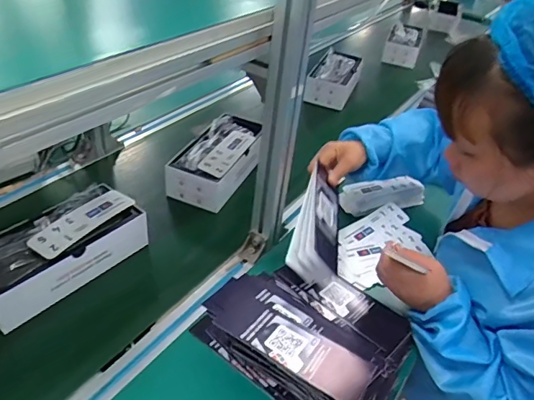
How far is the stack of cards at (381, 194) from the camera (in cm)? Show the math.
Edges: (339, 202), (424, 189)
Actual span ≈ 18.2 cm
Span in pixels = √((424 - 339)² + (202 - 189)²) = 86 px
Focal length ≈ 460 px
Depth = focal length × actual span / span in pixels = 460 × 18.2 / 86 = 97.3 cm
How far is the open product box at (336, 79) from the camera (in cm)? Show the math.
Edges: (341, 52), (322, 107)
Actual span ≈ 17.0 cm
Span in pixels = √((341 - 322)² + (107 - 52)²) = 58 px
Depth = focal length × actual span / span in pixels = 460 × 17.0 / 58 = 134.8 cm
